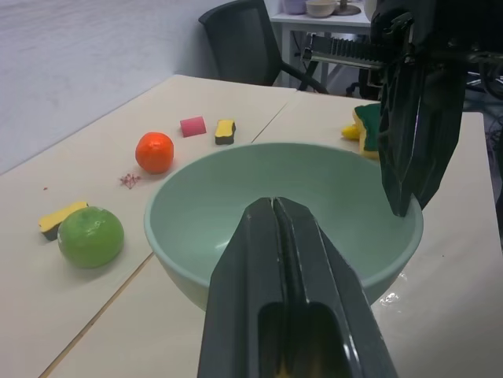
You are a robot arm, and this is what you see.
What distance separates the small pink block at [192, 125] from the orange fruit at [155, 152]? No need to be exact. ~6 inches
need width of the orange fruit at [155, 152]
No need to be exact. ~2 inches
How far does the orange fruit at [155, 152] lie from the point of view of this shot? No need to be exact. ~19 inches
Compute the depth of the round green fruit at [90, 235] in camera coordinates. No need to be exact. ~13 inches
